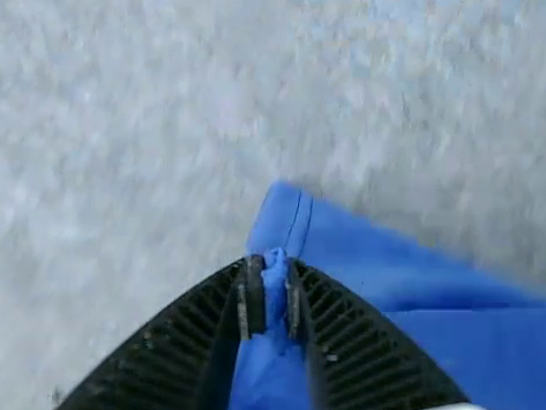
The camera is separated from pixel (269,15) by 10.0 in.
The z-distance from the camera to pixel (111,260) is 10.0 in.
The camera depth at pixel (379,118) is 10.0 in.
The image puts pixel (321,65) at a depth of 10.0 in.
Taking depth into account, pixel (379,118) and pixel (398,143) are 0.6 in apart.
Relative to the camera, pixel (242,231) sits at a depth of 9.9 in.
Looking through the camera, pixel (398,143) is about 9.9 in away.
